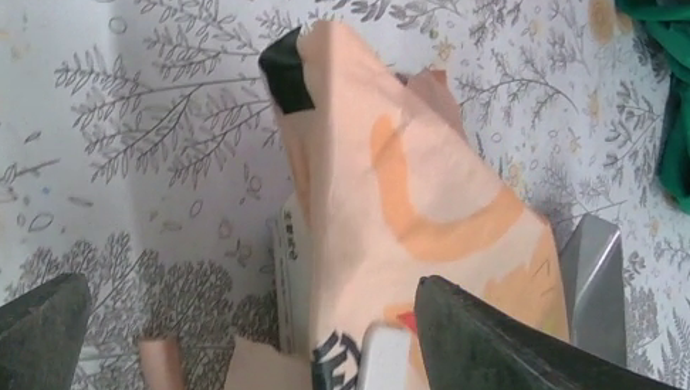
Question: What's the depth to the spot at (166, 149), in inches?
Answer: 9 inches.

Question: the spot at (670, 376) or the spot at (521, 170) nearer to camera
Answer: The spot at (521, 170).

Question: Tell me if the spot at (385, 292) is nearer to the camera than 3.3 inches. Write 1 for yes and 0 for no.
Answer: 0

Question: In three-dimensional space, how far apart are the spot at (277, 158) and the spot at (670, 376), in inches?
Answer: 19 inches.

